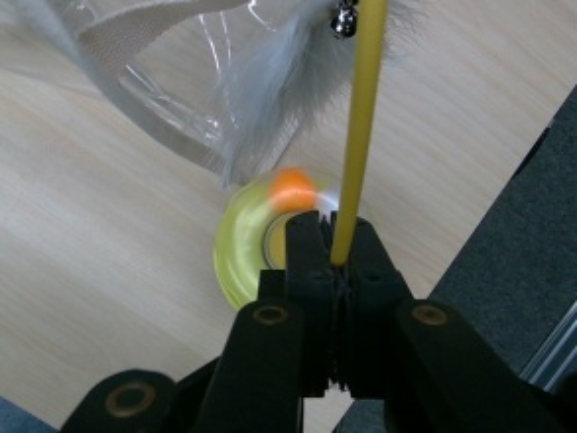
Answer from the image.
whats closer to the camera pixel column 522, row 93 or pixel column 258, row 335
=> Pretty sure it's pixel column 258, row 335.
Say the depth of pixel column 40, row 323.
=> About 309 millimetres from the camera.
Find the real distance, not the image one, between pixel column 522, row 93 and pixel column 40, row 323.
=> Roughly 394 millimetres in a straight line.
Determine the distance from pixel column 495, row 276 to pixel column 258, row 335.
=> Looks like 1053 millimetres.
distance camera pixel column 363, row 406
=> Looks like 1062 millimetres.
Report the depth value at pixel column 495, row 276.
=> The camera is 994 millimetres from pixel column 495, row 276.
